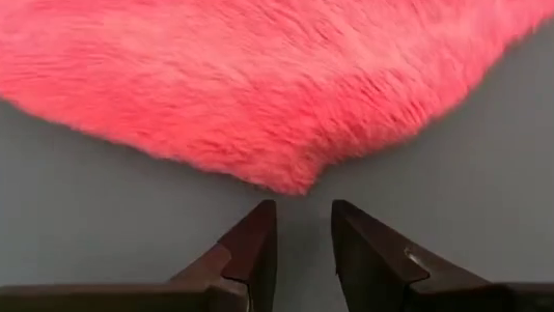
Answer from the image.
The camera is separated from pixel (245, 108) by 110 millimetres.
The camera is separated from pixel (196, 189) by 120 millimetres.
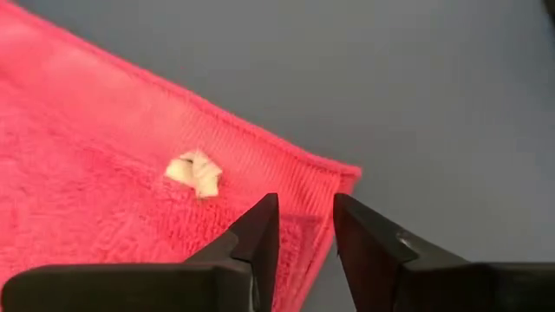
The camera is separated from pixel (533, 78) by 163 millimetres.
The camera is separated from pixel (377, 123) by 141 millimetres.
